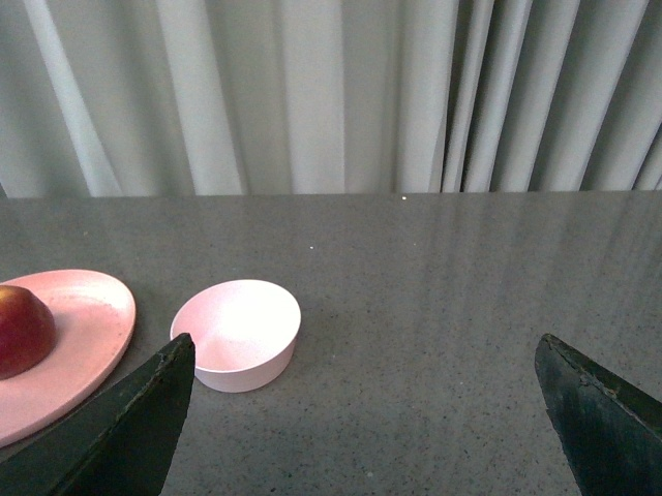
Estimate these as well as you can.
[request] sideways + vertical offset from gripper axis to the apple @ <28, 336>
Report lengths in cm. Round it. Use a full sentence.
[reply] The gripper should go 30 cm to the left and 19 cm down.
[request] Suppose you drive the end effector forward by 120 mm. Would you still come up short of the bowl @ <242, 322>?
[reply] yes
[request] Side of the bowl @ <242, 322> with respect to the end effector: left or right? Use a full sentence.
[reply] To reach the bowl @ <242, 322>, the hand has to go left.
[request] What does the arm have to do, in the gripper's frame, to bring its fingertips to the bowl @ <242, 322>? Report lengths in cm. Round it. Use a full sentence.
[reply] It's 11 cm to the left, 22 cm down and 27 cm forward.
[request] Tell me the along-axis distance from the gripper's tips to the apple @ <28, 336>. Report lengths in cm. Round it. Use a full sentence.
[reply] In the gripper's forward direction, the gap from the tips to the apple @ <28, 336> measures 22 cm.
